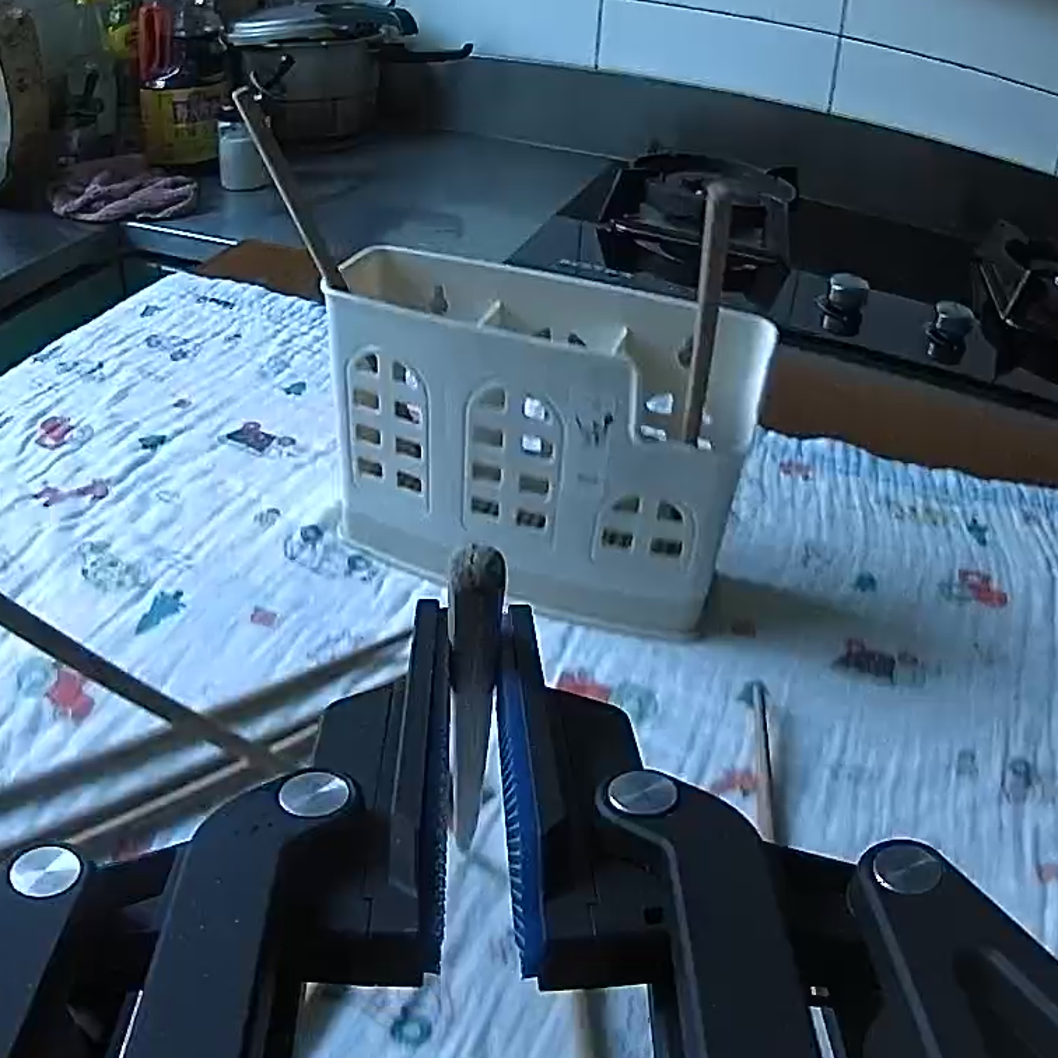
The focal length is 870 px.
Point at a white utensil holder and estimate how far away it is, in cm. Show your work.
Location: (505, 405)
Endpoints: (335, 397), (737, 482)
Apparent span = sqrt((737 - 335)^2 + (482 - 397)^2) = 411 px
True span: about 18.4 cm
Distance = focal length * true span / apparent span = 870 * 18.4 / 411 = 38.9 cm
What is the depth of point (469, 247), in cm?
84.6
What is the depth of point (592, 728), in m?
0.10
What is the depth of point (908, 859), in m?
0.07
